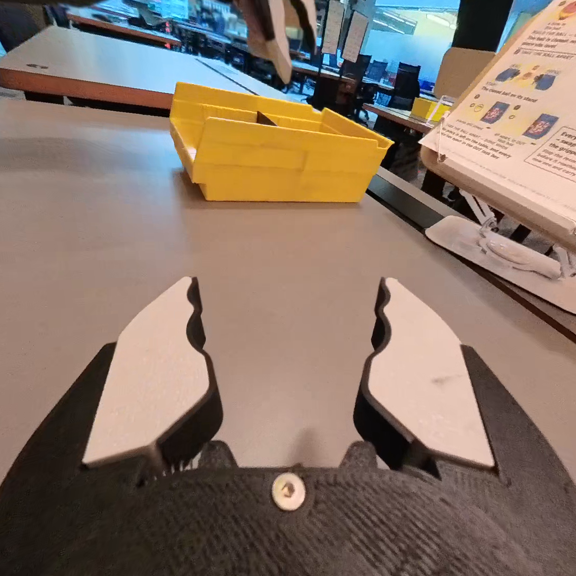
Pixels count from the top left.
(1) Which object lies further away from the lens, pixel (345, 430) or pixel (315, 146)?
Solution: Pixel (315, 146) sits farther back.
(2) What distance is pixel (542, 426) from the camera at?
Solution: Looks like 0.215 m.
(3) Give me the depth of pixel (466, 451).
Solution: 0.059 m from the camera.
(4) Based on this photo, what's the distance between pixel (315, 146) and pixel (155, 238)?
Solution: Around 0.239 m, point to point.
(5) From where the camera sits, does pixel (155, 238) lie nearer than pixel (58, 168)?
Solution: Yes
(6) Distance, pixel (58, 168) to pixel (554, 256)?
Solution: Roughly 2.963 m.
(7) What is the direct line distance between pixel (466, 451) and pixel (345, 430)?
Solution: Around 0.135 m.
